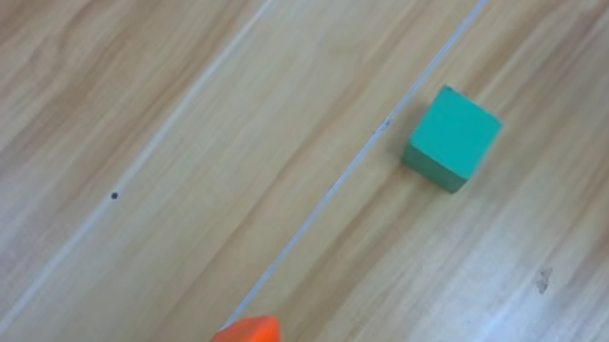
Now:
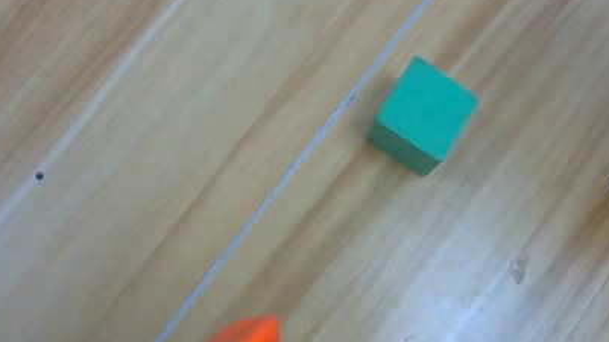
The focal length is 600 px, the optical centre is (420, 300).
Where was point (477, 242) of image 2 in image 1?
[503, 254]
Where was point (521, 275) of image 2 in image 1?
[545, 285]
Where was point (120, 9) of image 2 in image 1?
[185, 49]
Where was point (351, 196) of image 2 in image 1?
[386, 212]
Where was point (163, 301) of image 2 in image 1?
[217, 306]
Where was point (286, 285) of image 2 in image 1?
[327, 292]
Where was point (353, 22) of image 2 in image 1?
[389, 54]
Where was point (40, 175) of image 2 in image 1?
[115, 195]
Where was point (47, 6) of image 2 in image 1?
[124, 49]
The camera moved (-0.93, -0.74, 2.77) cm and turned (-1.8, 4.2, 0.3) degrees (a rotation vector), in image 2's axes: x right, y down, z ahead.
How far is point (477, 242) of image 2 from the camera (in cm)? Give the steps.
In image 1: (503, 254)
Lens distortion: small
With the camera's turn undone = (503, 254) rotated by (1.8, -4.2, -0.3) degrees = (458, 235)
Disparity in x = 458 - 477 = -19 px
Pixels from centre = 458 - 420 = 38 px
Depth = (focal length * move right - pixels from centre * move ahead) / disparity = (600 * (-0.93) - 38 * 2.77) / (-19) = (-558 - 105.26) / (-19) = -663.26 / (-19) = 34.9 cm
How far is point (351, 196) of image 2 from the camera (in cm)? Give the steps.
In image 1: (386, 212)
Lens distortion: small
With the camera's turn undone = (386, 212) rotated by (1.8, -4.2, -0.3) degrees = (341, 192)
Disparity in x = 341 - 351 = -10 px
Pixels from centre = 341 - 420 = -79 px
Depth = (focal length * move right - pixels from centre * move ahead) / disparity = (600 * (-0.93) - (-79) * 2.77) / (-10) = (-558 - (-218.83)) / (-10) = -339.17 / (-10) = 33.9 cm
